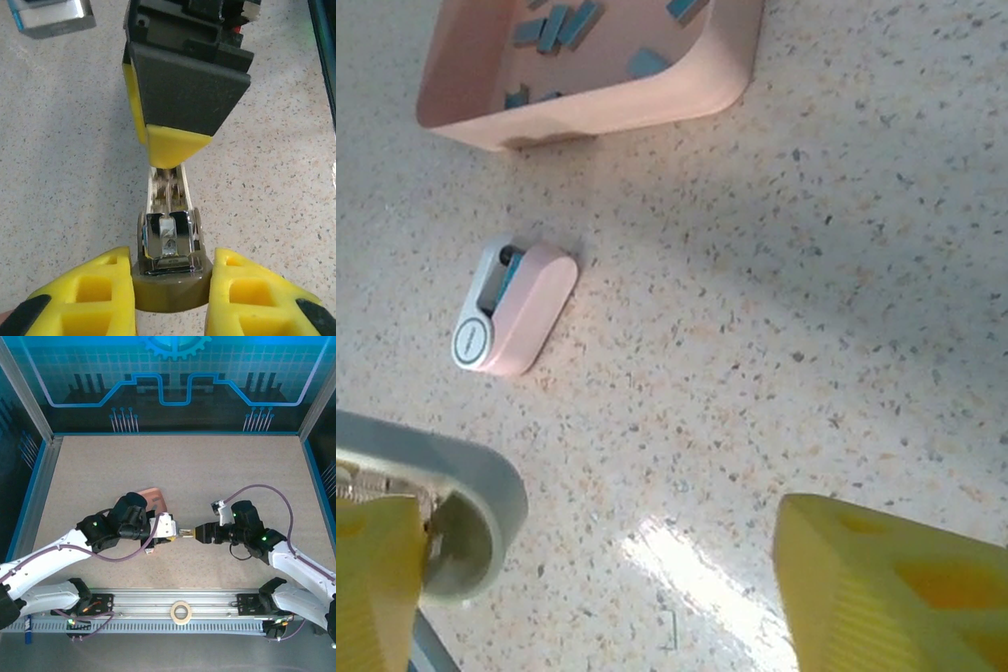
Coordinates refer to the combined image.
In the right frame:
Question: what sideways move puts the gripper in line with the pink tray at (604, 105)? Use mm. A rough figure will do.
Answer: right: 4 mm

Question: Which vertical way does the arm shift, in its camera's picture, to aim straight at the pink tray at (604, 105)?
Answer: up

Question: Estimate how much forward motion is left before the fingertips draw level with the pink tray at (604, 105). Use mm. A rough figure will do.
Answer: 192 mm

